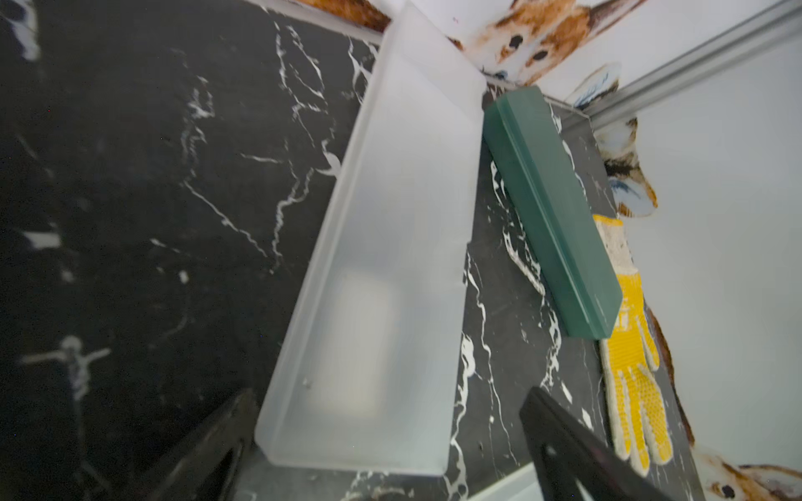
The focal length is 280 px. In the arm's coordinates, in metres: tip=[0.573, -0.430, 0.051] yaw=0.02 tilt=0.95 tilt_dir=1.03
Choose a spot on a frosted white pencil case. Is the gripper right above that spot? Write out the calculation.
Frosted white pencil case: pixel (377, 269)
Where the gripper would land: (354, 391)
Error right in the image ≈ 0.008 m
Error up in the image ≈ 0.049 m
Image right, in the arm's axes = (cos(yaw), sin(yaw)) = (cos(0.02), sin(0.02)) = (1.000, 0.020)
Image up, in the arm's axes = (-sin(yaw), cos(yaw)) = (-0.020, 1.000)
Move = error right · image right + error up · image up = 0.008 · (1.000, 0.020) + 0.049 · (-0.020, 1.000) = (0.007, 0.049) m
Goal = tip + move = (0.573, -0.430) + (0.007, 0.049) = (0.580, -0.381) m
Distance to move = √(0.007² + 0.049²) = 0.049 m
Lined up (within 0.02 m)? 0.049 ≥ 0.02, so no
